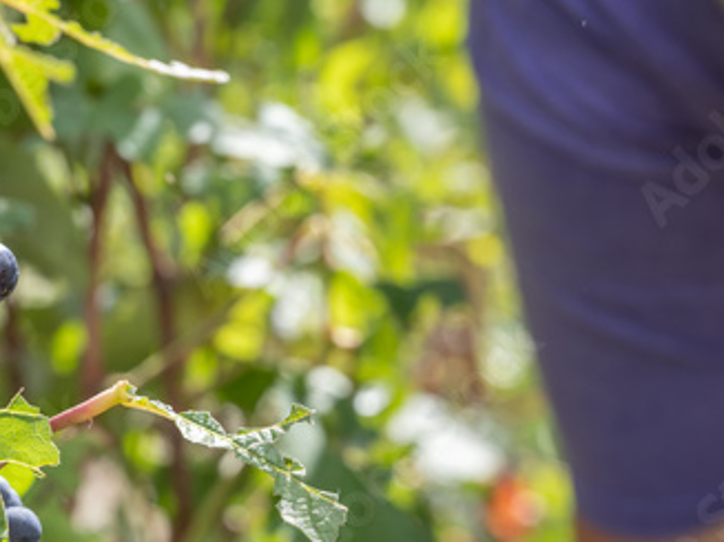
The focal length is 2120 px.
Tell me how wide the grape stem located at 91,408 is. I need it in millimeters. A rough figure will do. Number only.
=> 4
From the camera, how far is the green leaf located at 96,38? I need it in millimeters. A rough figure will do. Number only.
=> 527
